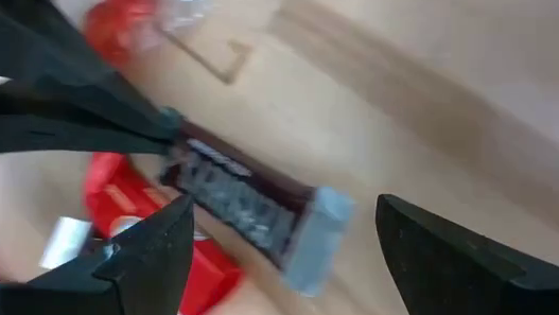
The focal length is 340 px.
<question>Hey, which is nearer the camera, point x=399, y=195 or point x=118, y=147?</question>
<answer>Point x=399, y=195.</answer>
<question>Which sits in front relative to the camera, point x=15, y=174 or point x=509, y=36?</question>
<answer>Point x=509, y=36.</answer>
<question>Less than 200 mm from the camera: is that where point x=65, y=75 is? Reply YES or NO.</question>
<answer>YES.</answer>
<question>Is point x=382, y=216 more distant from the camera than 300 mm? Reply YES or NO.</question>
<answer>NO.</answer>
